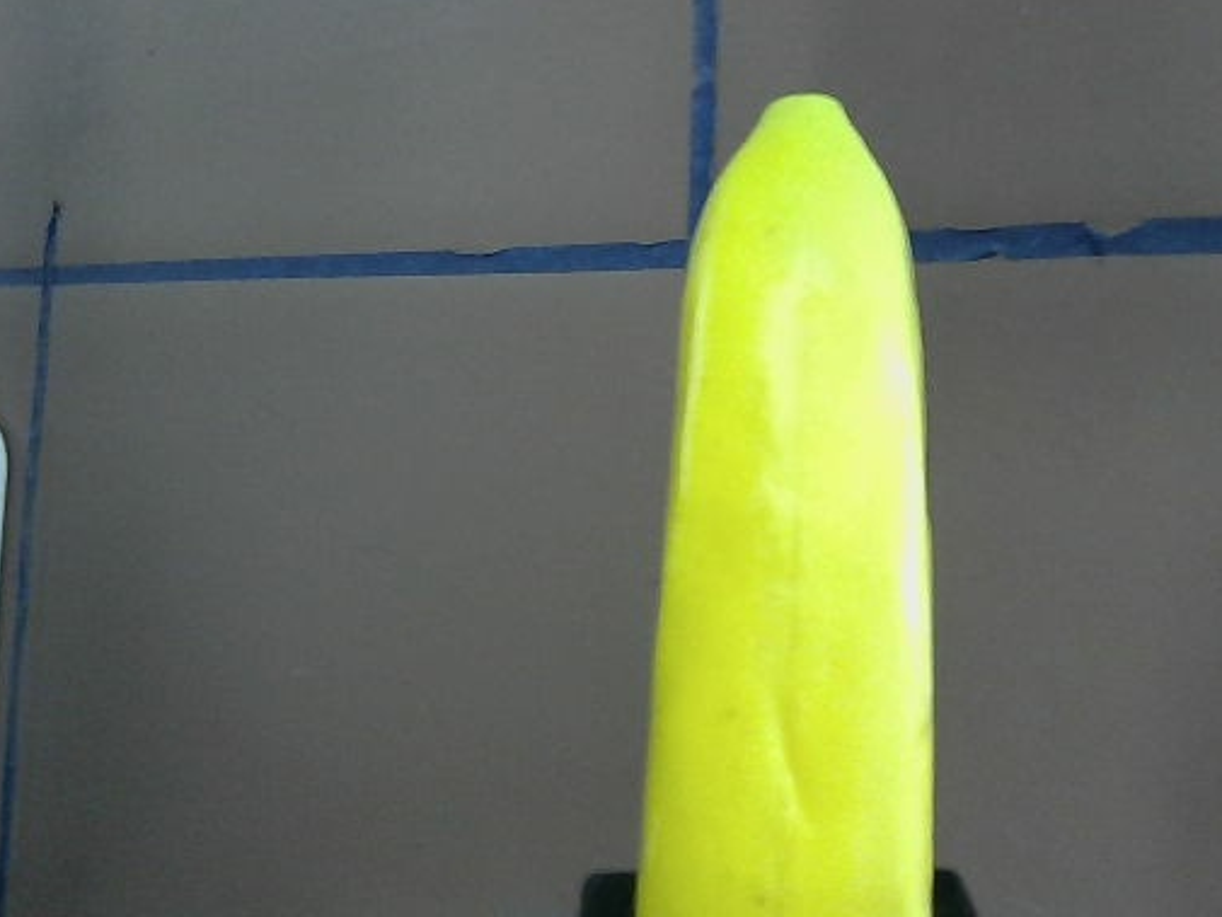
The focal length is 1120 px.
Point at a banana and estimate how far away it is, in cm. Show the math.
Location: (790, 746)
Edges: (669, 504), (925, 509)
Apparent size = sqrt((925 - 669)^2 + (509 - 504)^2) = 256 px
Physical size: about 2.9 cm
Distance from the camera = focal length * physical size / apparent size = 1120 * 2.9 / 256 = 12.7 cm
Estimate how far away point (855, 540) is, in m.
0.122
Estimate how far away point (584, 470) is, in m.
0.394
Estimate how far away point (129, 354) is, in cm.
54.3
